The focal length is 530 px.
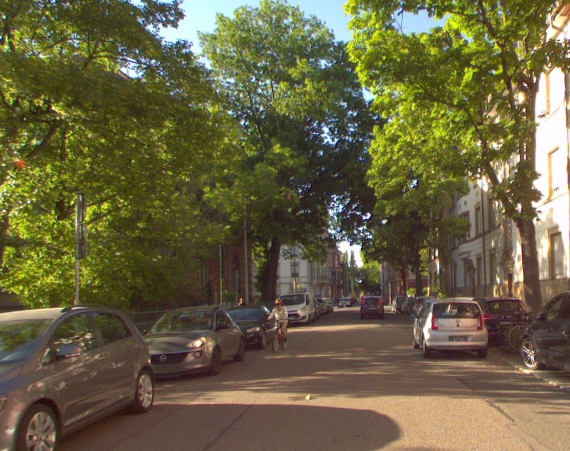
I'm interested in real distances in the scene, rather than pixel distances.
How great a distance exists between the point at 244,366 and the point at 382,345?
5203mm

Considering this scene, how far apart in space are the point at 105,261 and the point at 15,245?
4.83 metres

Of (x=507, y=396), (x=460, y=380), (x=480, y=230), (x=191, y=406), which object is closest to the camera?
(x=507, y=396)

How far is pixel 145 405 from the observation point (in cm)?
793

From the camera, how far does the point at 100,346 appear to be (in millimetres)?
7065

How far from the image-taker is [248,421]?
6.85 m

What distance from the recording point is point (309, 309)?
31.5m

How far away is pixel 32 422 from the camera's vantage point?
17.8 ft

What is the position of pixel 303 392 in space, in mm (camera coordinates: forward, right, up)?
(8543, 328, -2691)

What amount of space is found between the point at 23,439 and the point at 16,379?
0.58m

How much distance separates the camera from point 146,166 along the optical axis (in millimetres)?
10123

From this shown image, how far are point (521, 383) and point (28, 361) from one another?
730 cm

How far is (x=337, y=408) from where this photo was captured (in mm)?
7130

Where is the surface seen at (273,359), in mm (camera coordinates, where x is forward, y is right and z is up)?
(13854, -230, -3429)

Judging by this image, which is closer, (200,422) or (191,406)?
(200,422)

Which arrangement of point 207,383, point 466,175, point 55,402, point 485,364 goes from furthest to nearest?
point 466,175
point 485,364
point 207,383
point 55,402

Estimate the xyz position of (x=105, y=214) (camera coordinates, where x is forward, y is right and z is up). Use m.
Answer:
(17.43, -5.12, 0.23)

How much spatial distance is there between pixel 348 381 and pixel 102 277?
417 inches

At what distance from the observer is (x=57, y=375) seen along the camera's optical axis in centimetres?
601

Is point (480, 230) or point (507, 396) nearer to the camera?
point (507, 396)

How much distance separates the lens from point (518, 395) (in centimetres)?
741

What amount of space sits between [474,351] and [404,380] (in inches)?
214

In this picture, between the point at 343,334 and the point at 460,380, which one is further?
the point at 343,334
